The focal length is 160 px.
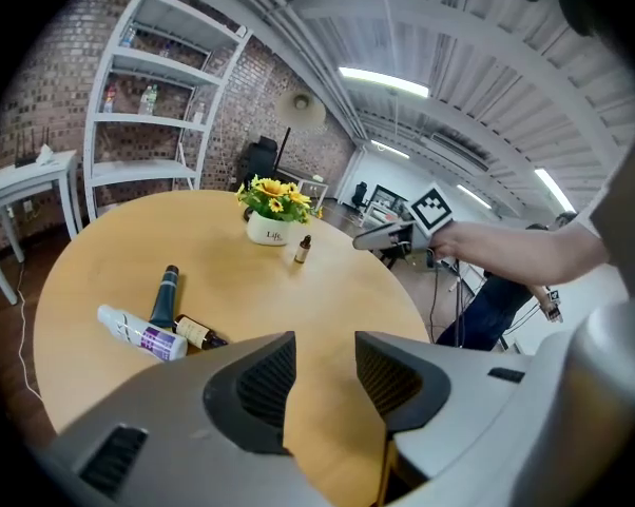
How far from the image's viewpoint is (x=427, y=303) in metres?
2.274

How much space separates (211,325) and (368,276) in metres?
0.468

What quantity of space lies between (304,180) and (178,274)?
8.713ft

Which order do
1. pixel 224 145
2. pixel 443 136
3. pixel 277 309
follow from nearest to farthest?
pixel 277 309
pixel 224 145
pixel 443 136

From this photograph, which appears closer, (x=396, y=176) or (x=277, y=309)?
(x=277, y=309)

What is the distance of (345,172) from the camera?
18.051ft

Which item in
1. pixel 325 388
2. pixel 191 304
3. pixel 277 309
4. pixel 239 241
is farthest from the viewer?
pixel 239 241

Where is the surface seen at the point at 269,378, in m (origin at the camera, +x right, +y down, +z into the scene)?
(-0.030, 0.076, 0.080)

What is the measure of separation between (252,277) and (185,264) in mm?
145

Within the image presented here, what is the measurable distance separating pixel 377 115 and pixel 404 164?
196.5 cm

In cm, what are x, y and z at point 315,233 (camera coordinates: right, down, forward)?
(-0.7, -8.5, 66.9)

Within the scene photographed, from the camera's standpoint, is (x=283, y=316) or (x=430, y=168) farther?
(x=430, y=168)

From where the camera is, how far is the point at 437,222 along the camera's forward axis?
21.4cm

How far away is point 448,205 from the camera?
20.1cm

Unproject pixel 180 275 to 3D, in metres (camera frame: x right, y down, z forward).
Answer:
(-0.259, 0.043, 0.251)

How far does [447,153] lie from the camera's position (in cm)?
251.8

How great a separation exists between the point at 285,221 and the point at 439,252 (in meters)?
0.378

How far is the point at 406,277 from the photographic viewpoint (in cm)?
279.8

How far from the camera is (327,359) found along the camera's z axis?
0.779ft

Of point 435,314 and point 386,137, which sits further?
point 386,137

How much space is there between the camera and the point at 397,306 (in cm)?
43.9

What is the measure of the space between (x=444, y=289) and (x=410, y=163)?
4063 mm

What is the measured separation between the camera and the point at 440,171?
395.6 cm
